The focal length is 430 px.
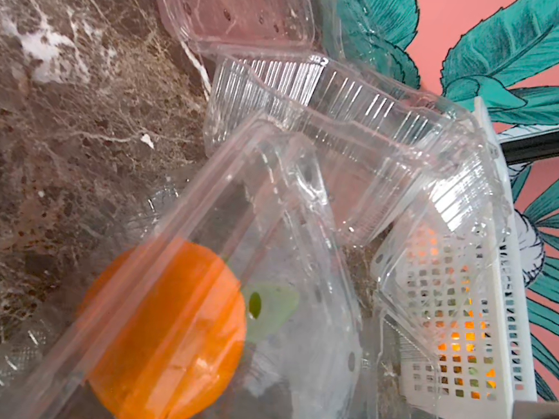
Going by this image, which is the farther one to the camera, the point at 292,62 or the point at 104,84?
the point at 292,62

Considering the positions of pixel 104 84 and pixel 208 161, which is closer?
pixel 104 84

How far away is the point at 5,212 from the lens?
0.473 feet

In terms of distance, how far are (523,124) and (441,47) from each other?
25.0 centimetres

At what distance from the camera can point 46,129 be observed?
16.5 centimetres

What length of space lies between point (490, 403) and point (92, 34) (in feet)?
1.487

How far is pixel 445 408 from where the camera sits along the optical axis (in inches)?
18.90

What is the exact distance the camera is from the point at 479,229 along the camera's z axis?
468mm

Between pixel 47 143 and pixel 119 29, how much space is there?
0.076m

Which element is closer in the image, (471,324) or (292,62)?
(292,62)

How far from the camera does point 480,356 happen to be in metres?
0.462

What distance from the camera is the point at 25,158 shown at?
0.507ft

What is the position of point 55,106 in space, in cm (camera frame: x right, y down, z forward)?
(-9.5, -4.1, 17.1)

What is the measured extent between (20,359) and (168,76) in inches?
6.30

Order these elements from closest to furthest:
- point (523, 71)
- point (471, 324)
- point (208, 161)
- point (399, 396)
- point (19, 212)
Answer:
point (19, 212) → point (208, 161) → point (471, 324) → point (399, 396) → point (523, 71)

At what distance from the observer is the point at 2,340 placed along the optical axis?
13.6cm

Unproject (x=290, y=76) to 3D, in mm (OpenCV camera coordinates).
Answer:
(5, -89, 328)

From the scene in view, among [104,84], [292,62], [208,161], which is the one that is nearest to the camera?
[104,84]

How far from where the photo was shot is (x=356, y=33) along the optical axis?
54.6 centimetres

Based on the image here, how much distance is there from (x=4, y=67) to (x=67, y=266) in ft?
0.253

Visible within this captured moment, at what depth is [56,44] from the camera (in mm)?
176

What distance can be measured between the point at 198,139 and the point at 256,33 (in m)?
0.120

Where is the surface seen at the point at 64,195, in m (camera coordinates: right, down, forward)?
(-0.090, -0.006, 0.168)
